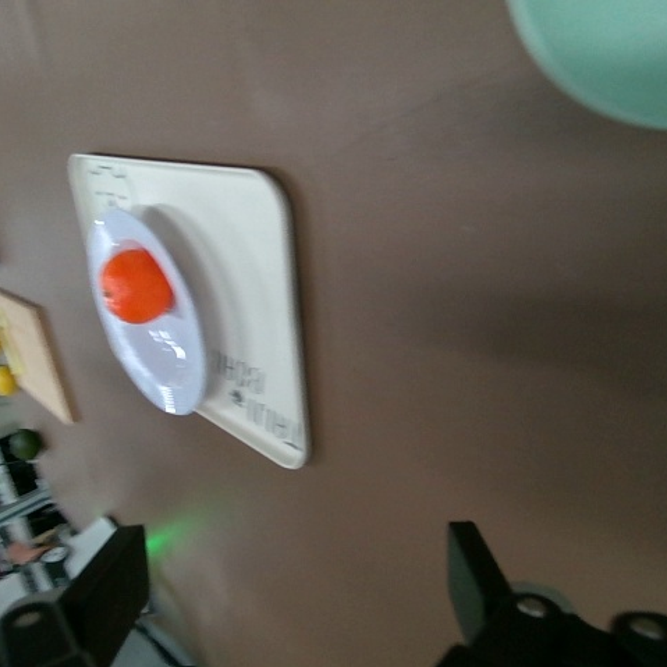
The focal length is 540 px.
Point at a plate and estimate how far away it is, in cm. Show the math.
Location: (171, 371)
Edges: (110, 209), (185, 414)
Span in pixels = √((185 − 110)² + (414 − 209)²) = 218 px
Real span ≈ 23.3 cm
Distance = focal length × real span / span in pixels = 540 × 23.3 / 218 = 57.7 cm
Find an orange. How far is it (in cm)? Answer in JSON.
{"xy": [137, 286], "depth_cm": 50.8}
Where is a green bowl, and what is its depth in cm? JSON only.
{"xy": [652, 57], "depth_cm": 19.3}
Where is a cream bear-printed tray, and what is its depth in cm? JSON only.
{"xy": [248, 265], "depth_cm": 45.0}
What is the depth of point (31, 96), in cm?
67.7
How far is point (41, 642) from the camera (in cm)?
9.7
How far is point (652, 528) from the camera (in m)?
0.273
